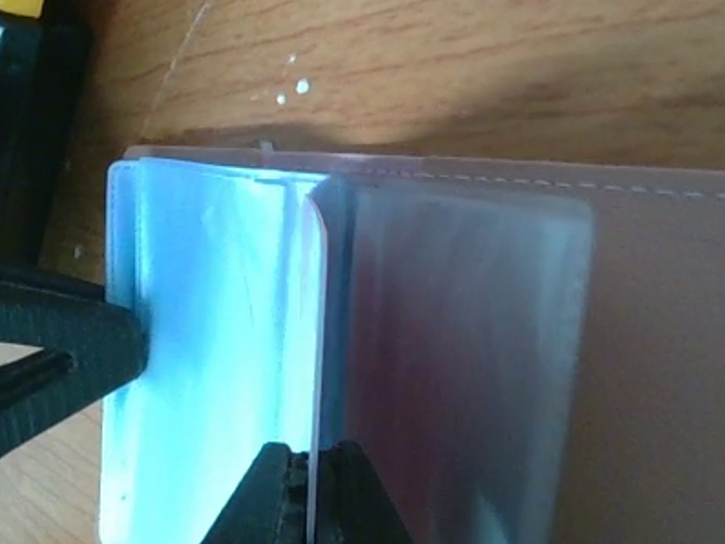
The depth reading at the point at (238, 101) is fourteen centimetres.
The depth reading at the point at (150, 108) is seventeen centimetres.
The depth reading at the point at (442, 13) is eleven centimetres.
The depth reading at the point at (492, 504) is ten centimetres.
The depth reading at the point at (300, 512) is seven centimetres.
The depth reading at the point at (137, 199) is sixteen centimetres.
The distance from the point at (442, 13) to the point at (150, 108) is nine centimetres.
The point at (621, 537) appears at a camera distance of nine centimetres.
